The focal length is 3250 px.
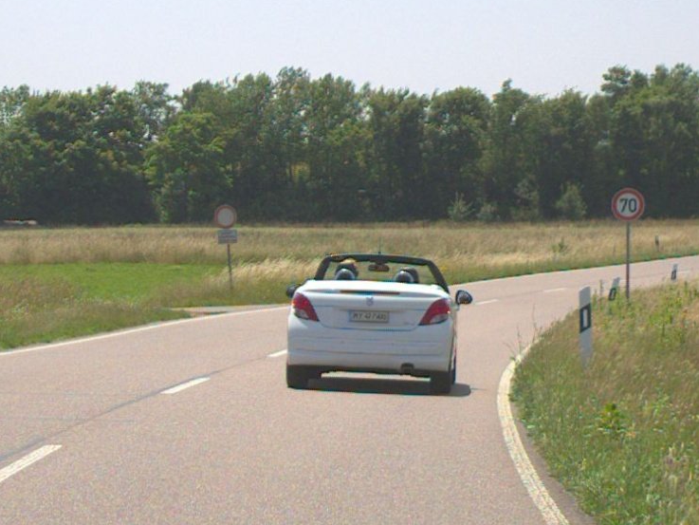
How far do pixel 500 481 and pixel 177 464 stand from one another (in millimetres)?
2150

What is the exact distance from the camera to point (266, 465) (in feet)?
68.5

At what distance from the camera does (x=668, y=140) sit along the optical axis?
5905cm

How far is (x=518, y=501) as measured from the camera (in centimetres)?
1851

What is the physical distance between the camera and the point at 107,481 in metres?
19.2

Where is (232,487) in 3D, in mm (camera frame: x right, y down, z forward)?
(-685, 1314, 19117)

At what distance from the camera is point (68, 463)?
67.6 feet

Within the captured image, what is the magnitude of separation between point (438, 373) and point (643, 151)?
27.5 metres

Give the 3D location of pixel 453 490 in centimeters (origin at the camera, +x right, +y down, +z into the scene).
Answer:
(62, 134, 1933)

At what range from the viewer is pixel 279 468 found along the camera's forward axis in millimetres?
20455

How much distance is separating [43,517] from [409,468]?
440 centimetres

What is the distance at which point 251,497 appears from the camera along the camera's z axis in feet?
59.9

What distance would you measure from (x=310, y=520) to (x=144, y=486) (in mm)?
2170

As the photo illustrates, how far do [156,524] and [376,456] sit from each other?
18.9 feet

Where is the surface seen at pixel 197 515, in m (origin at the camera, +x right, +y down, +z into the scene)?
(-0.80, 1.32, 17.17)

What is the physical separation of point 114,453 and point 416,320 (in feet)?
33.9

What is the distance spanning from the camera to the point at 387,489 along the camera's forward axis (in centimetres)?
1926

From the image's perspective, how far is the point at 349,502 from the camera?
18054 mm
